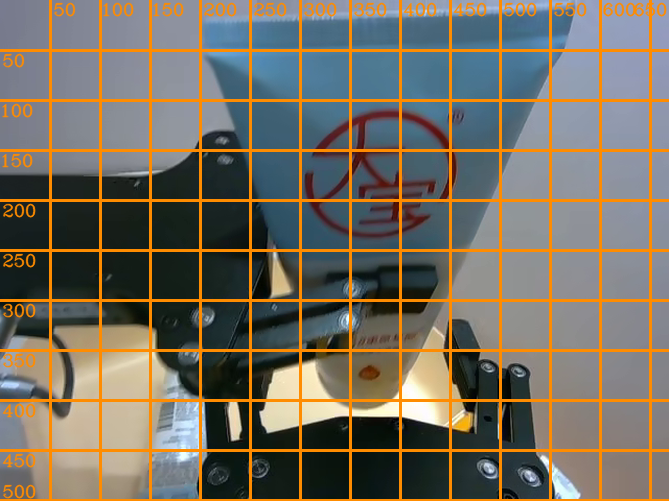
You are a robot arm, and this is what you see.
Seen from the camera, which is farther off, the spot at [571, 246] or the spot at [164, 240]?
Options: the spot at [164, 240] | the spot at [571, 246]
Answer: the spot at [571, 246]
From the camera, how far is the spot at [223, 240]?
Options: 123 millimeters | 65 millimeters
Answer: 123 millimeters
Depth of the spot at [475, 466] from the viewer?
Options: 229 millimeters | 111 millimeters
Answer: 111 millimeters
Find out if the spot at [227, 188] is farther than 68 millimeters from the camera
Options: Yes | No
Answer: Yes
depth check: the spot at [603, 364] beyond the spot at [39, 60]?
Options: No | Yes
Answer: No
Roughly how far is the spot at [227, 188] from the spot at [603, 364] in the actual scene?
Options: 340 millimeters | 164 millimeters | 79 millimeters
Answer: 340 millimeters
